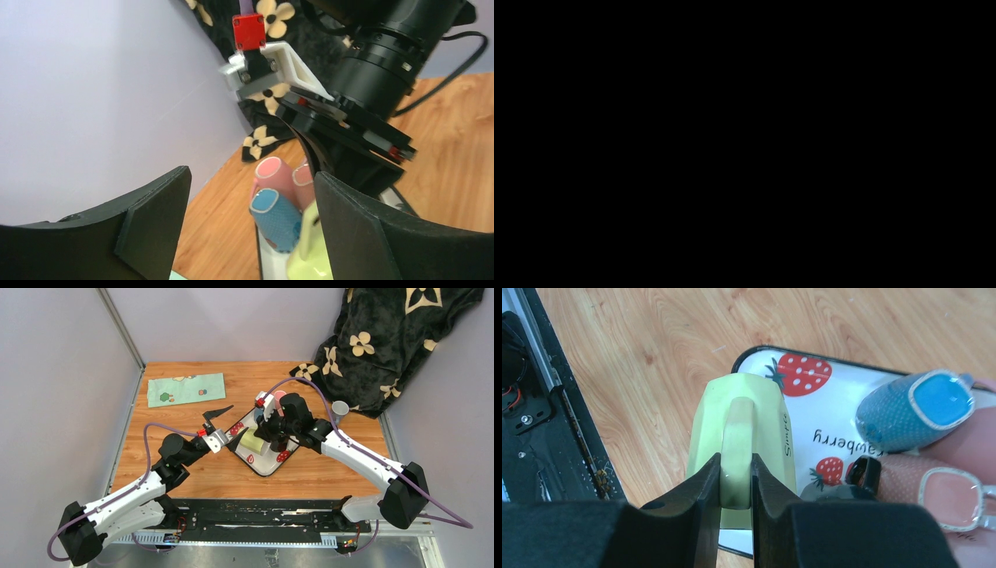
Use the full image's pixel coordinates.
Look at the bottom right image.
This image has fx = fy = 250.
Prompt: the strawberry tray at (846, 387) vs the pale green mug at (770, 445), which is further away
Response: The strawberry tray.

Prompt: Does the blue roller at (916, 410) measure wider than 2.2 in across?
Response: Yes.

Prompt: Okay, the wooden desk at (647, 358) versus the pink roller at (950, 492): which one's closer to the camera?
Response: The pink roller.

